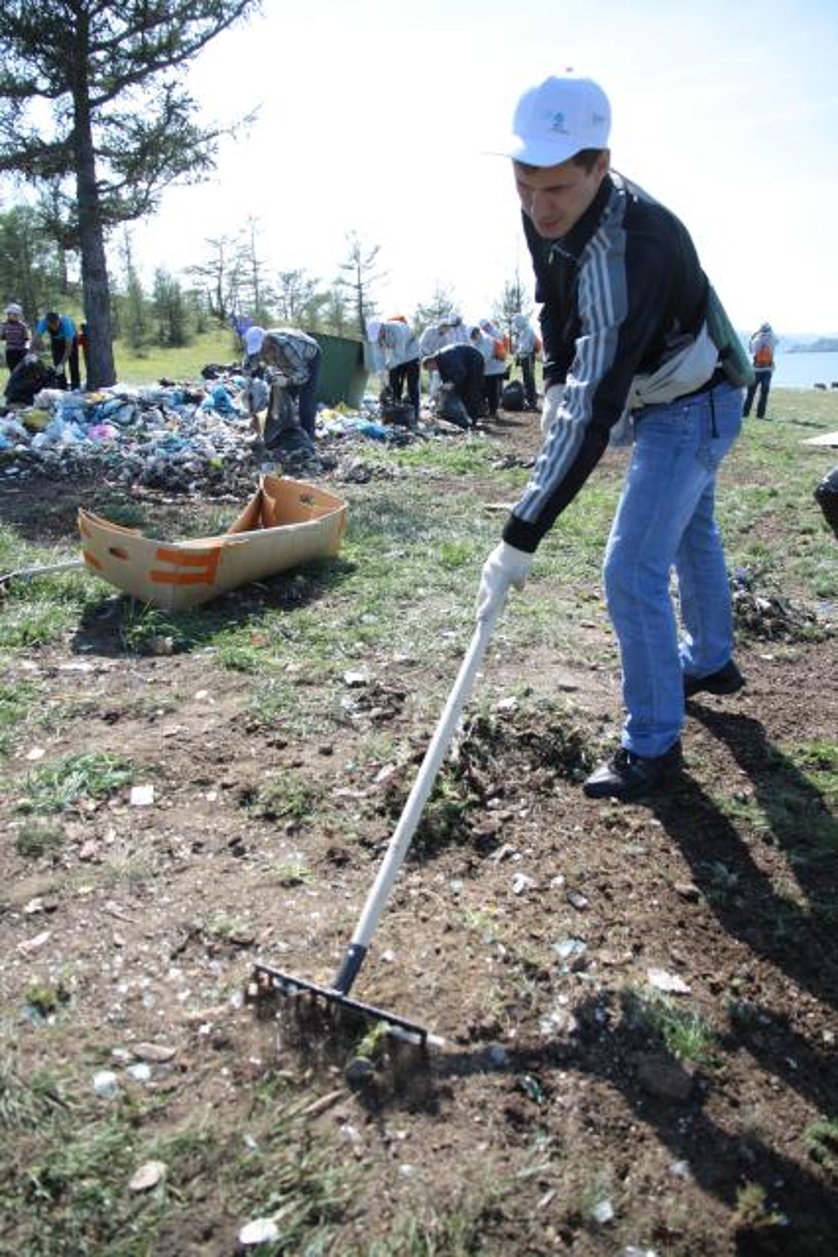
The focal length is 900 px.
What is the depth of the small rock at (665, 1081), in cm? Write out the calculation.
Opposite edges: (637, 1077), (693, 1077)
Actual span: about 12.6 cm
Apparent span = 693 - 637 = 56 px
Depth = focal length * actual span / apparent span = 900 * 12.6 / 56 = 202.5 cm
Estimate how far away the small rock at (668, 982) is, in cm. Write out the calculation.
Opposite edges: (646, 975), (691, 991)
Actual span: about 12.0 cm
Apparent span = sqrt((691 - 646)^2 + (991 - 975)^2) = 48 px
Depth = focal length * actual span / apparent span = 900 * 12.0 / 48 = 225.0 cm
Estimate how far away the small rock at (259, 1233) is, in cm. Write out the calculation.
Opposite edges: (238, 1238), (280, 1230)
Actual span: about 8.0 cm
Apparent span = sqrt((280 - 238)^2 + (1238 - 1230)^2) = 43 px
Depth = focal length * actual span / apparent span = 900 * 8.0 / 43 = 167.4 cm
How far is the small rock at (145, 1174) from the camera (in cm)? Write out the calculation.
Opposite edges: (131, 1192), (163, 1162)
Actual span: about 8.6 cm
Apparent span = sqrt((163 - 131)^2 + (1192 - 1162)^2) = 44 px
Depth = focal length * actual span / apparent span = 900 * 8.6 / 44 = 175.9 cm
